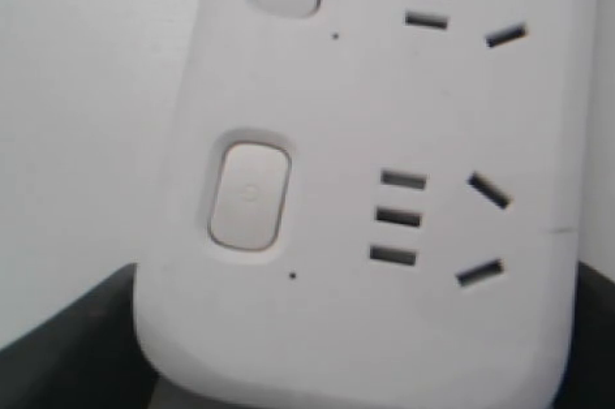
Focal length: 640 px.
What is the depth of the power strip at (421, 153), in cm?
10.1
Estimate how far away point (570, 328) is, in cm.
9.8
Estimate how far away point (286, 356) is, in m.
0.092
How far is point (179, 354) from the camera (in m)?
0.093
